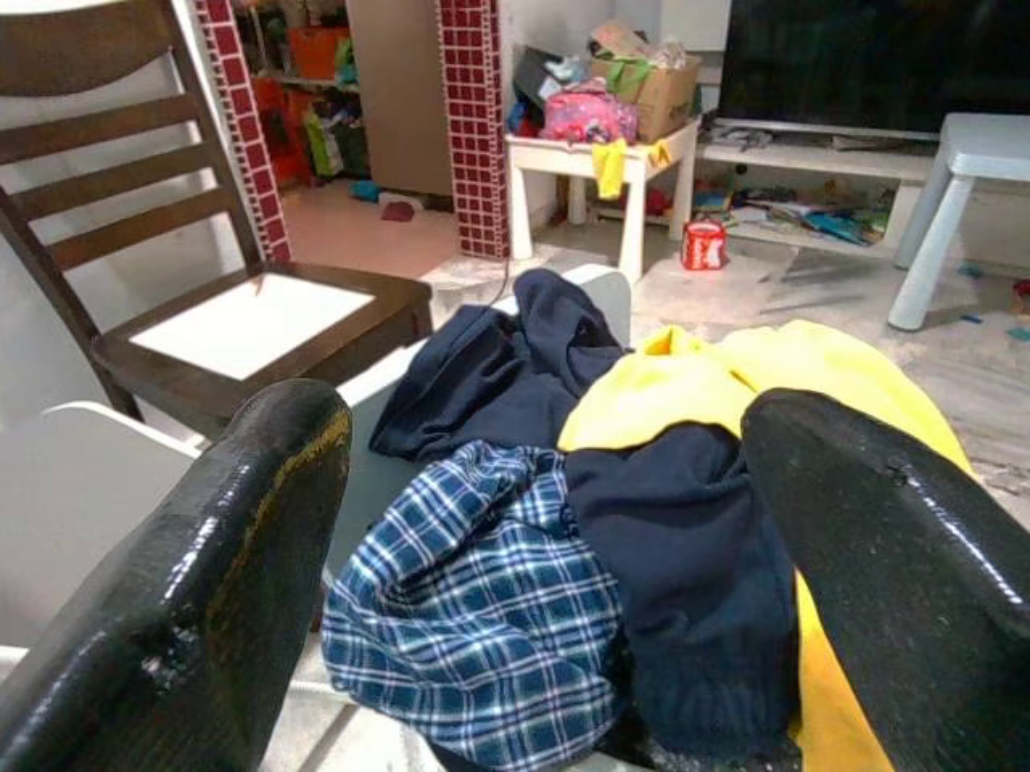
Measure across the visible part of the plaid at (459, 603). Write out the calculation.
Actual span ≈ 13.7 cm
Endpoints: (328, 597), (621, 612)
Span in pixels = √((621 - 328)² + (612 - 597)²) = 293 px
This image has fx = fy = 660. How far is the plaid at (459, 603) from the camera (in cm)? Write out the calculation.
Distance from the camera = focal length · actual span / span in pixels = 660 · 13.7 / 293 = 30.9 cm
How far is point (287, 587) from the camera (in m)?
0.074
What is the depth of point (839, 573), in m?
0.081
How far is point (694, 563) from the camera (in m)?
0.278
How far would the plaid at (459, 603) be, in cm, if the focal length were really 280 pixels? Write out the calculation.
Distance from the camera = focal length · actual span / span in pixels = 280 · 13.7 / 293 = 13.1 cm
